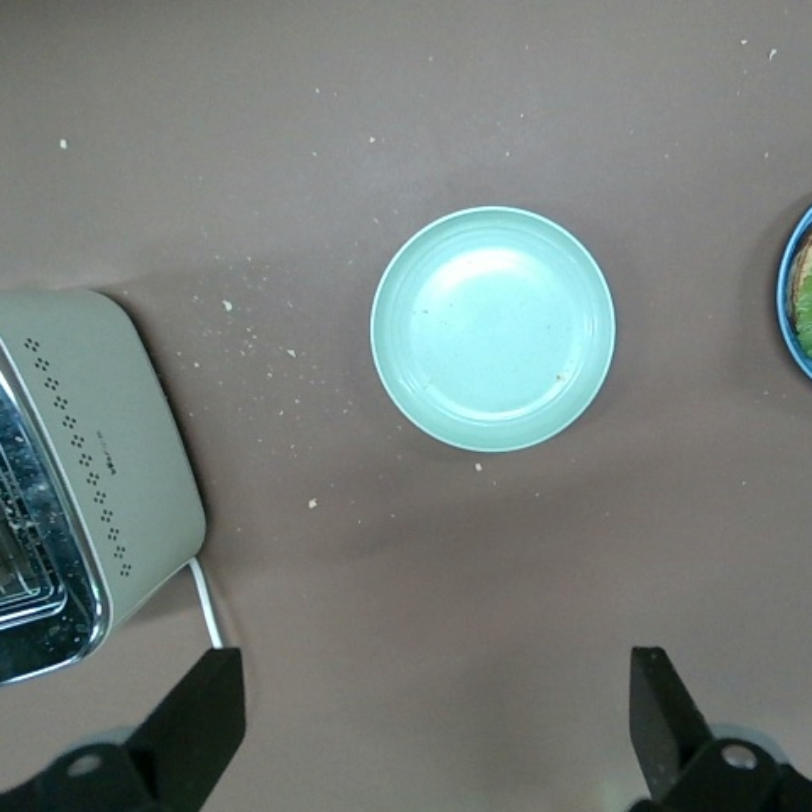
### Which side of the frame, left or right, is free of the toaster?
Options: right | left
right

### If the robot shifts sideways to the camera's right, does it go away from or toward the toaster?
Options: toward | away from
away from

